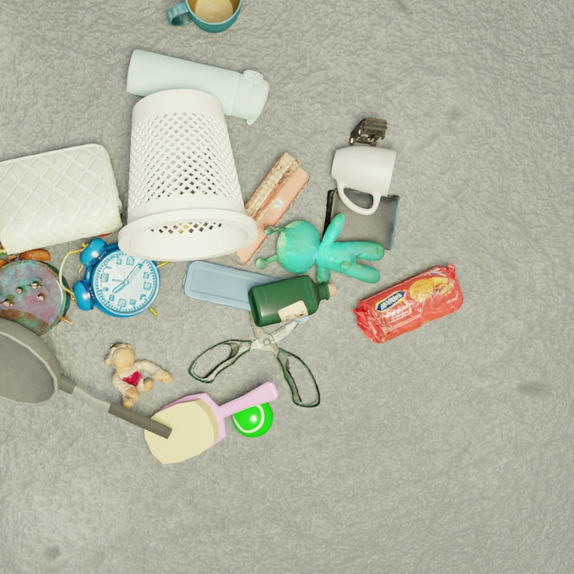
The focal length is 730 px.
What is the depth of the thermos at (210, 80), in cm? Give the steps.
Opposite edges: (128, 65), (266, 101)
Actual span across the line of sight: about 21.4 cm
Span in the image = sqrt((266 - 128)^2 + (101 - 65)^2) = 143 px
Distance from the camera = focal length * actual span / span in the image = 730 * 21.4 / 143 = 109.2 cm
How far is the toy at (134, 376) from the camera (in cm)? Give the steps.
Opposite edges: (114, 343), (147, 392)
Actual span across the line of sight: about 9.3 cm
Span in the image = sqrt((147 - 114)^2 + (392 - 343)^2) = 59 px
Distance from the camera = focal length * actual span / span in the image = 730 * 9.3 / 59 = 115.1 cm
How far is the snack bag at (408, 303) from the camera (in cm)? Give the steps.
Opposite edges: (358, 326), (458, 282)
Actual span across the line of sight: about 17.3 cm
Span in the image = sqrt((458 - 358)^2 + (326 - 282)^2) = 109 px
Distance from the camera = focal length * actual span / span in the image = 730 * 17.3 / 109 = 115.9 cm
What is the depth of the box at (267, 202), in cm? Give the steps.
Opposite edges: (300, 165), (234, 256)
Actual span across the line of sight: about 17.4 cm
Span in the image = sqrt((300 - 234)^2 + (256 - 165)^2) = 112 px
Distance from the camera = focal length * actual span / span in the image = 730 * 17.4 / 112 = 113.4 cm
